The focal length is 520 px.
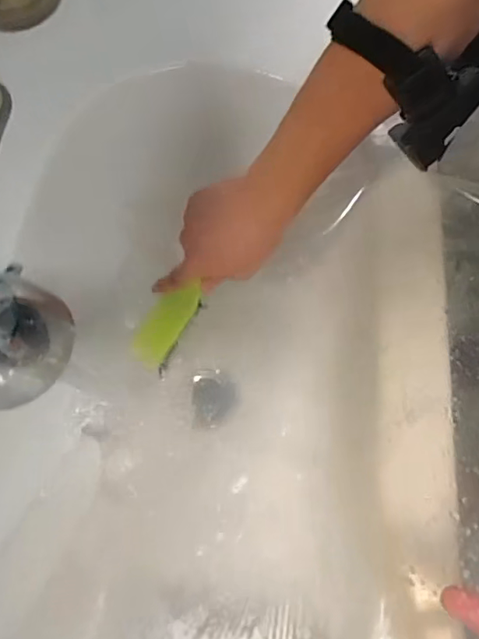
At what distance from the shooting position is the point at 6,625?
40.7 cm

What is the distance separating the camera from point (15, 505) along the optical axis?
0.447m

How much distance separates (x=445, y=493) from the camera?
293 millimetres

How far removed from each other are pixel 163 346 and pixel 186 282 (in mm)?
76

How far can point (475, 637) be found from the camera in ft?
0.841

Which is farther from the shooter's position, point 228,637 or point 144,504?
point 144,504

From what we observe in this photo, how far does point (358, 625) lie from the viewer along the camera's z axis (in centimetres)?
36.7

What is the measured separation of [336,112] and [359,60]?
3.6 cm

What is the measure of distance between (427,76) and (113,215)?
0.350 metres

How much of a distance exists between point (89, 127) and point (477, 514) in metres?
0.443

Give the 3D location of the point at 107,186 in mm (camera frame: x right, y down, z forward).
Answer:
(-133, -139, 528)

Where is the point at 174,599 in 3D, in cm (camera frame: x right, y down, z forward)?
(-4.7, 21.2, 43.7)

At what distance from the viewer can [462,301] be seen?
0.341 meters

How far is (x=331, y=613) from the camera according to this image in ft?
1.247

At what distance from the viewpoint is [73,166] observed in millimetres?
502

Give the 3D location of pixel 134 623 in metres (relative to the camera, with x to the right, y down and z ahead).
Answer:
(-0.075, 0.220, 0.423)

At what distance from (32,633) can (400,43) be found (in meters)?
0.467

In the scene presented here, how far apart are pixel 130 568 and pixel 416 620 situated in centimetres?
23.1

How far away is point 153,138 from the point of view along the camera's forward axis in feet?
1.688
